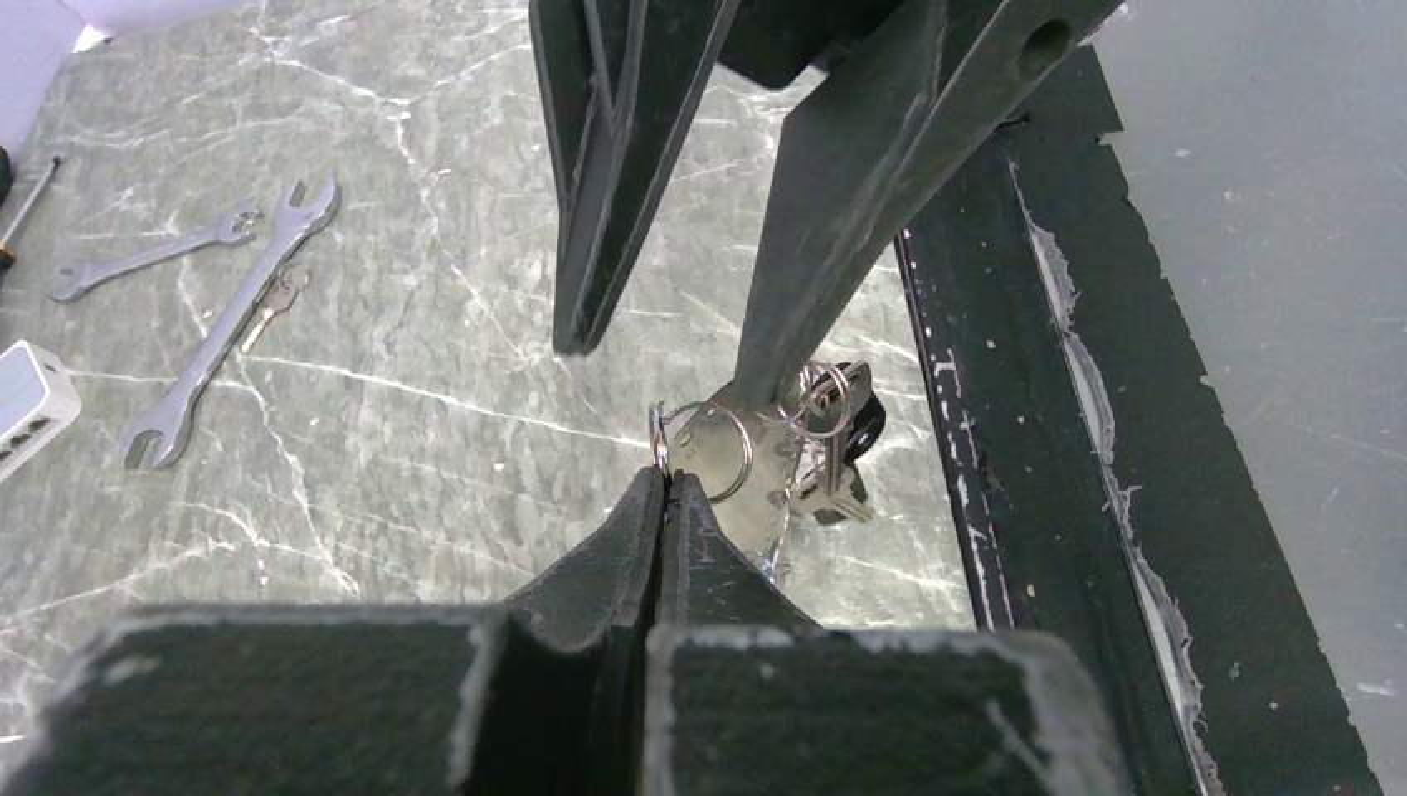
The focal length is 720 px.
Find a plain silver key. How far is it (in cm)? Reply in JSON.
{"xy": [291, 282], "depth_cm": 47.5}
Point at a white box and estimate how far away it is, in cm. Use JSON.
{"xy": [42, 405], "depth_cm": 45.2}
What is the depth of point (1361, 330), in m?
0.310
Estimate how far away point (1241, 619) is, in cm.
27.5
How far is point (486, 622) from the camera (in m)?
0.035
